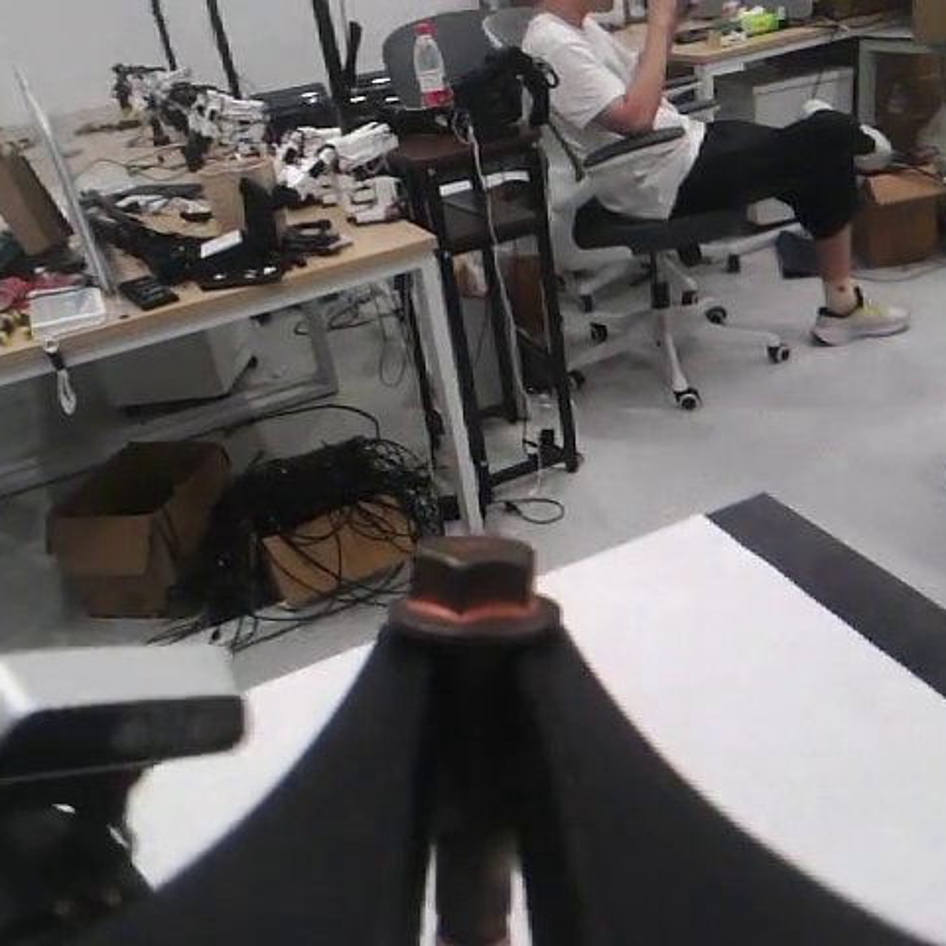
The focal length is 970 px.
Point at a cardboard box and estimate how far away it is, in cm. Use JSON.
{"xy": [129, 531], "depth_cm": 205.9}
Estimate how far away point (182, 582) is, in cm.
215.8
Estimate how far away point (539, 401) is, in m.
2.810
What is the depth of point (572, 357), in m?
2.950
